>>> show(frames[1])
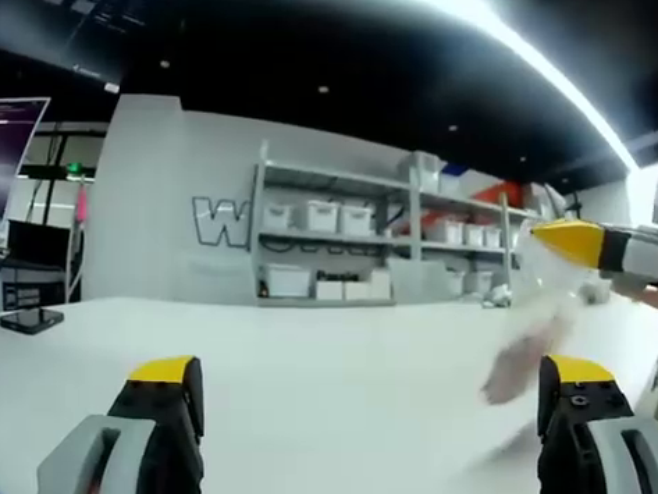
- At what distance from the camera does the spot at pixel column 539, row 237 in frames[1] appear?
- 152 mm
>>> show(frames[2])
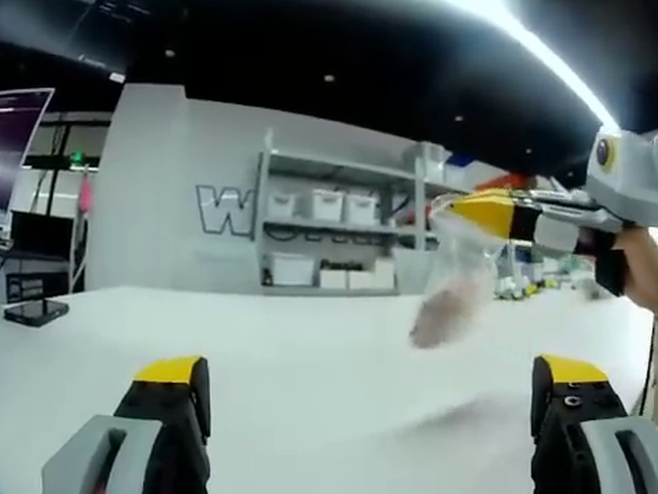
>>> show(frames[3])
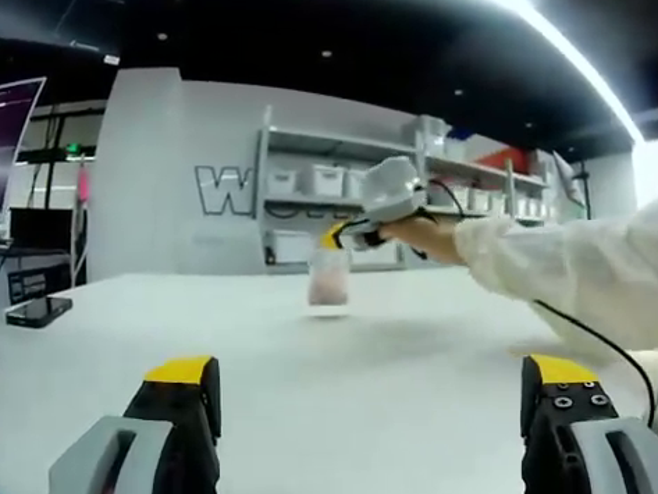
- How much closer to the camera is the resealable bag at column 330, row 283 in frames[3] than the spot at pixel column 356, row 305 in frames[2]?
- 553 mm
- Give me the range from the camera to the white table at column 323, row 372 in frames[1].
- 356 mm
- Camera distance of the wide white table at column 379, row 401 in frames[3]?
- 207 mm
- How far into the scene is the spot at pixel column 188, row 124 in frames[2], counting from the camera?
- 2598 mm
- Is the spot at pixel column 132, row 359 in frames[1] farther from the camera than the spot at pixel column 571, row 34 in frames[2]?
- no
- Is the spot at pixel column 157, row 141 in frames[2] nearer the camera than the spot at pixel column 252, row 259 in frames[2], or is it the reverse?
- the spot at pixel column 252, row 259 in frames[2]
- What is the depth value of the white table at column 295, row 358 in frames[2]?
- 373 mm
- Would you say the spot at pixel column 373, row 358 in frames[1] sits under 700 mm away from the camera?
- yes
